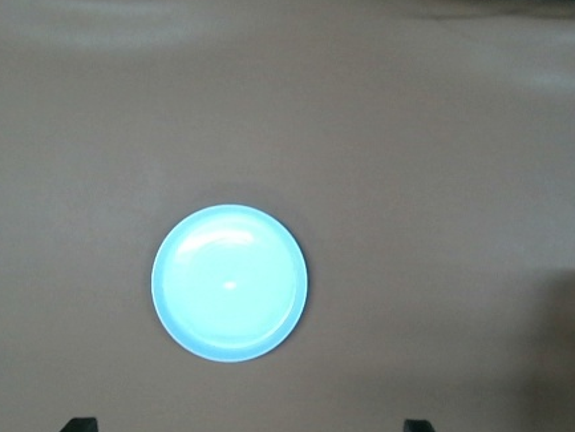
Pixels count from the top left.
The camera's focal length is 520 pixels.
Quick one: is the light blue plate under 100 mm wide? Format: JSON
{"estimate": false}
